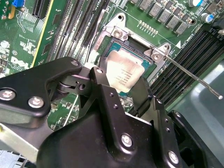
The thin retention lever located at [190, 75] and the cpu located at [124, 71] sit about 7 centimetres from each other.
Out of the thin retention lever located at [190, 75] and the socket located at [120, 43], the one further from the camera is the socket.
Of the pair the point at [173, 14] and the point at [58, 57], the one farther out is the point at [58, 57].
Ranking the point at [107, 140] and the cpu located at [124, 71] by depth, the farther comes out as the cpu located at [124, 71].
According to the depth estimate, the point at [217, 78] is 15 centimetres from the camera.
